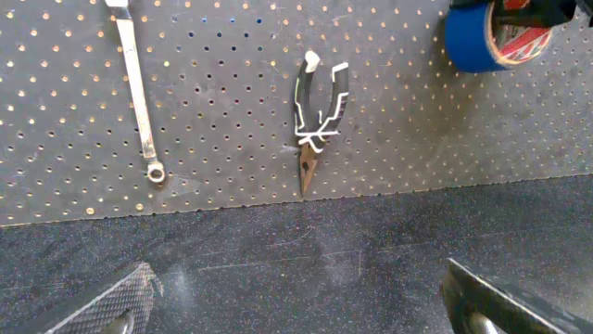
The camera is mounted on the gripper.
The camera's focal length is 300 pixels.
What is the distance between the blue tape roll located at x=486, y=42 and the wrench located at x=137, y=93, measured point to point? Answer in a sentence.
The distance is about 34.0 cm.
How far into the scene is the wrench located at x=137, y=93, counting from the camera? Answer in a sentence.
Its depth is about 28.5 cm.
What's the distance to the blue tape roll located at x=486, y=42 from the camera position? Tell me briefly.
28.9 cm from the camera.
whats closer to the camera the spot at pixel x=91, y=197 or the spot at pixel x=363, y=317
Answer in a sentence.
That's the spot at pixel x=363, y=317.
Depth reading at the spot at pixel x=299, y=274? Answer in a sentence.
The depth is 28.6 cm.
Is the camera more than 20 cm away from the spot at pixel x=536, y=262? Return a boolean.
True
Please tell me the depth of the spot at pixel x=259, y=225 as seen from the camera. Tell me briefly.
34.3 cm or so.
